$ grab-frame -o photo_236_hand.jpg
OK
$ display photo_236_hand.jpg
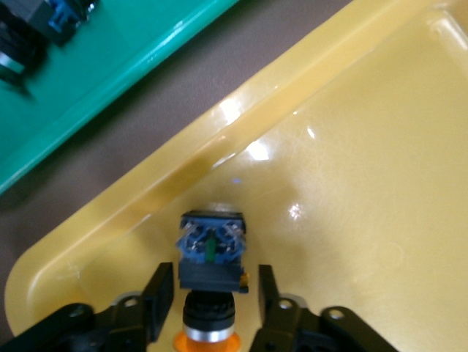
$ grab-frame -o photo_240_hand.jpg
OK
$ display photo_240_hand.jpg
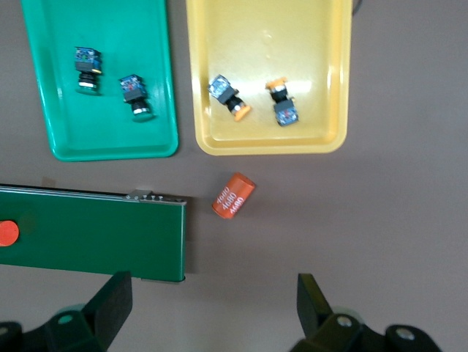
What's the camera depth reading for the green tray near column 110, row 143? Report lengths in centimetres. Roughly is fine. ~55 centimetres
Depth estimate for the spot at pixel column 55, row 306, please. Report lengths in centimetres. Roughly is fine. ~64 centimetres
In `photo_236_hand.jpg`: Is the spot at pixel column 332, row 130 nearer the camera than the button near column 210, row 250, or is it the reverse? the button near column 210, row 250
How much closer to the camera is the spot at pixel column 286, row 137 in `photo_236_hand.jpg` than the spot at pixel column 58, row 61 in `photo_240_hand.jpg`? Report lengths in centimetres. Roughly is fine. 36 centimetres
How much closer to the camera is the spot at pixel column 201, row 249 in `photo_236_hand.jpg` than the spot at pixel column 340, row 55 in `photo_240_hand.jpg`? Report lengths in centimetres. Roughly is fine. 32 centimetres
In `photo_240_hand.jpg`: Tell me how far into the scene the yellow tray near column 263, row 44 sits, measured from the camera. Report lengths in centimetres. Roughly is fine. ~49 centimetres
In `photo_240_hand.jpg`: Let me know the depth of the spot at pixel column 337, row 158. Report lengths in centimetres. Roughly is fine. ~52 centimetres
